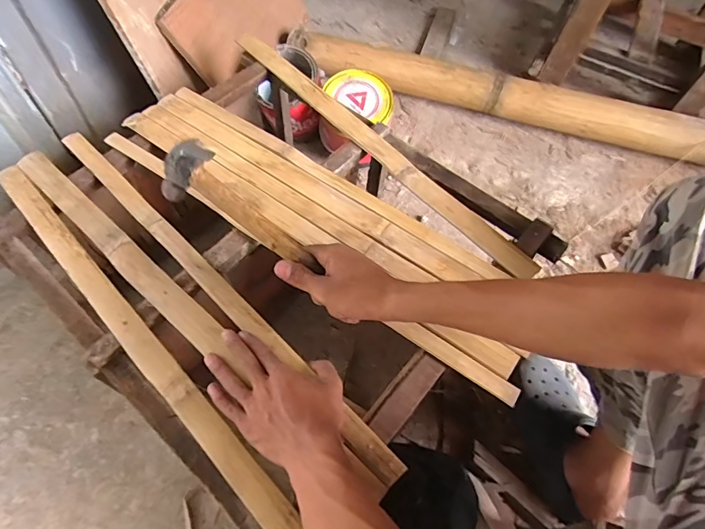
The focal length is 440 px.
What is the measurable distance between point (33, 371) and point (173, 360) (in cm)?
46.0

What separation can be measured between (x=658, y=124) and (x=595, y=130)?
4.91 inches

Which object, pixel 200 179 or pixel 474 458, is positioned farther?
pixel 474 458

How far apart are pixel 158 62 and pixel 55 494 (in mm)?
782

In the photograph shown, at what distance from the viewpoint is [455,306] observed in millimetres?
413

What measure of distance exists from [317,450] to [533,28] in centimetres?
140.4

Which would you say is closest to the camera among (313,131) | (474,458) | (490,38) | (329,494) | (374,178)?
(329,494)

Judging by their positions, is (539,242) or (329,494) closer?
(329,494)

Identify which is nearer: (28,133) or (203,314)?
(203,314)

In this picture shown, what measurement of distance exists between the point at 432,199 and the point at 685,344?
36.2 cm

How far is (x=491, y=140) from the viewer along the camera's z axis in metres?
1.063

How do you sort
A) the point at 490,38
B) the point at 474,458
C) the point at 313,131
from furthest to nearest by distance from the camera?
the point at 490,38 → the point at 313,131 → the point at 474,458

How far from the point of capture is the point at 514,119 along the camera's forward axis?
3.516 ft

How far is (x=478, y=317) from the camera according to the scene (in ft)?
1.333

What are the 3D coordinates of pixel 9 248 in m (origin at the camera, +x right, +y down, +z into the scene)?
(-0.463, -0.022, 0.592)

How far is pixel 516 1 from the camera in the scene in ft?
4.673

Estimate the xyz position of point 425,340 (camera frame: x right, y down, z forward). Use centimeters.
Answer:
(8.7, 9.1, 52.2)

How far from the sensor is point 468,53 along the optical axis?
4.063ft

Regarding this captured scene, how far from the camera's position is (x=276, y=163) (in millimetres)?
658

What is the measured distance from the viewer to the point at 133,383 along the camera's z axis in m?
0.507

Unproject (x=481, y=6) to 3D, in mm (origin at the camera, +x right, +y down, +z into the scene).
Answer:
(401, -801, 1360)

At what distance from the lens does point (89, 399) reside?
0.752 meters

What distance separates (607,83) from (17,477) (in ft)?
5.100
